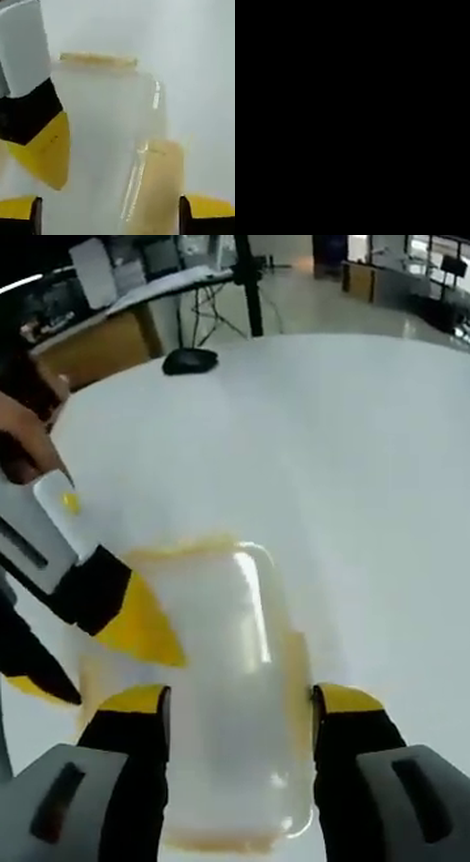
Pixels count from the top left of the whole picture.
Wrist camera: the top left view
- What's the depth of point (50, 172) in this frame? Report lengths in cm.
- 10.9 cm
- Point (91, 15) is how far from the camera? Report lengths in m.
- 0.319 m
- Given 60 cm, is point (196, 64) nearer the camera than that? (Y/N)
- Y
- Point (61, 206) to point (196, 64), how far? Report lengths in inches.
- 7.9 in
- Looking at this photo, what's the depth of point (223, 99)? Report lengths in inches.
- 8.6 in
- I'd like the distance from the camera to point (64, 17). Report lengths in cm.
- 32.9 cm
